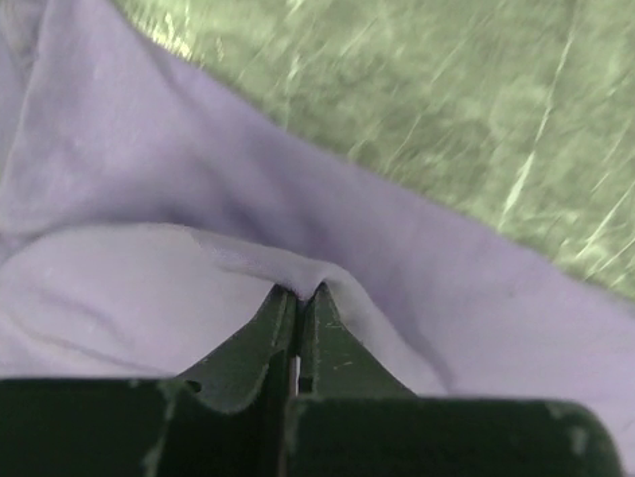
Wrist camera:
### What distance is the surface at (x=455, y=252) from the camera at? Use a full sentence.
As far as I can tell, the surface at (x=455, y=252) is 0.276 metres from the camera.

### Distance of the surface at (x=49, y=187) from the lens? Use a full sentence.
The estimated depth of the surface at (x=49, y=187) from the camera is 0.221 metres.

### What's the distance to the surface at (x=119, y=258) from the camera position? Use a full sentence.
Measured from the camera, the surface at (x=119, y=258) is 0.217 metres away.

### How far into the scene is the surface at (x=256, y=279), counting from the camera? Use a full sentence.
As far as I can tell, the surface at (x=256, y=279) is 0.226 metres from the camera.

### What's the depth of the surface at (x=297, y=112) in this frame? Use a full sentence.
The camera depth at the surface at (x=297, y=112) is 0.240 metres.

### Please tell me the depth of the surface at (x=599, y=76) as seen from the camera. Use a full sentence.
Measured from the camera, the surface at (x=599, y=76) is 0.264 metres away.

